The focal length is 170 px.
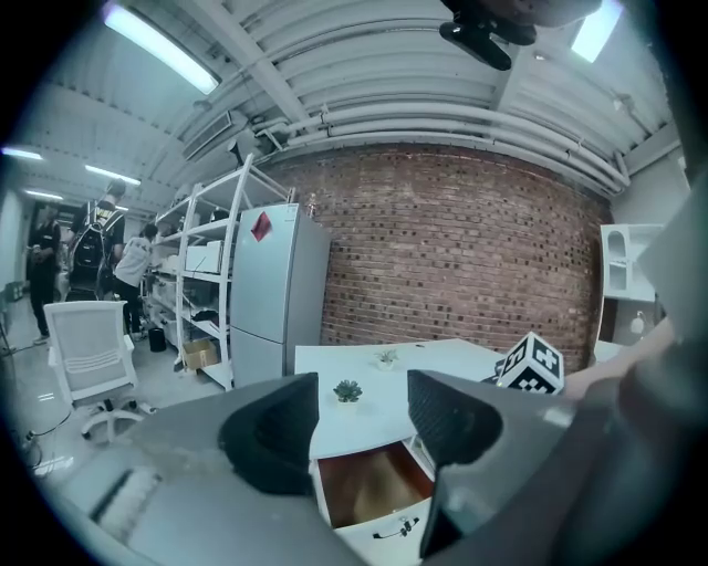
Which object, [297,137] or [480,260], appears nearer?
[480,260]

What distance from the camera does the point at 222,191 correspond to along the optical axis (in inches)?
47.16

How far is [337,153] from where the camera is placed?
143.7cm

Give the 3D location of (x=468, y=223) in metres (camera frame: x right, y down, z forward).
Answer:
(0.881, -0.490, 1.133)

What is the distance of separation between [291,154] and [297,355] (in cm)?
209.1

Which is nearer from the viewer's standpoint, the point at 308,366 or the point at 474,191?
the point at 308,366

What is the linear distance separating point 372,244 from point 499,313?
3.832 ft

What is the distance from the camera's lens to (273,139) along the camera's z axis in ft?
4.211

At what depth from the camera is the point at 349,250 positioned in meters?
1.397

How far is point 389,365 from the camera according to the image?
0.609 metres

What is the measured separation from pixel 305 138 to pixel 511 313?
239.1 cm

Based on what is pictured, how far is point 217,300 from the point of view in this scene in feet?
5.543

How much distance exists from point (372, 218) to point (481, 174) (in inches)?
41.87

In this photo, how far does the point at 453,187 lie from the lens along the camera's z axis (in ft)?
3.797

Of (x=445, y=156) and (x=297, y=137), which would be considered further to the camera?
(x=297, y=137)

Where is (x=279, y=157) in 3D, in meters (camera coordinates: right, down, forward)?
(-0.936, -1.545, 1.607)

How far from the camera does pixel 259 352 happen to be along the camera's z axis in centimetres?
92.9

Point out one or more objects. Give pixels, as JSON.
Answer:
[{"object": "drawer", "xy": [391, 532]}]
